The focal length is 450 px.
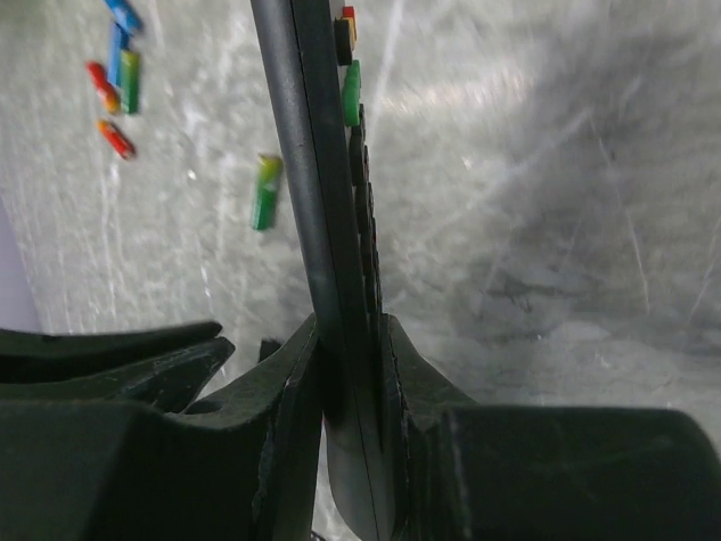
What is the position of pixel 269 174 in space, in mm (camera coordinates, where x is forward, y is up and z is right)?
(239, 51, -49)

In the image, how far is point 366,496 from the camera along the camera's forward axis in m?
0.138

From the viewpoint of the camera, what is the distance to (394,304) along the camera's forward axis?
21.5cm

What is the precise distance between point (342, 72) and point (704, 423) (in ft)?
0.514

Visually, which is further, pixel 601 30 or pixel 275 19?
pixel 601 30

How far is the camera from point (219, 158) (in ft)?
0.908

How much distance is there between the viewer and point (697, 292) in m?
0.135

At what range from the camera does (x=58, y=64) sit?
393 millimetres

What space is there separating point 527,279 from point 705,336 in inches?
2.27

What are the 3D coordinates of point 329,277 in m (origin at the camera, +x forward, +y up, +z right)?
(0.101, -0.002, -0.007)

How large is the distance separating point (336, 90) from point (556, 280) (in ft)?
0.383

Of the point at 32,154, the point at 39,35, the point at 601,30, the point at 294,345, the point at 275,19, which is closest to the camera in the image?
the point at 275,19

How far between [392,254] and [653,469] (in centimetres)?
18.0

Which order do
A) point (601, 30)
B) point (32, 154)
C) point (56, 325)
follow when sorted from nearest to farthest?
point (601, 30), point (32, 154), point (56, 325)

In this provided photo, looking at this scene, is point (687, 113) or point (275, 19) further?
point (687, 113)

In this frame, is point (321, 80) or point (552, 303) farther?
point (552, 303)

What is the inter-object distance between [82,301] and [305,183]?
535 millimetres

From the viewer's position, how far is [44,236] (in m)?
0.552

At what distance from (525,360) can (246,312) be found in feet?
0.618

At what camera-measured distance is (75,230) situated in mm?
475

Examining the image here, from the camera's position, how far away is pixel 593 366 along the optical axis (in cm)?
16.1

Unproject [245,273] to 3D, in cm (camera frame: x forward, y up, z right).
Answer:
(29.0, -0.2, -7.4)

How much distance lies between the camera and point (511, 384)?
185 millimetres
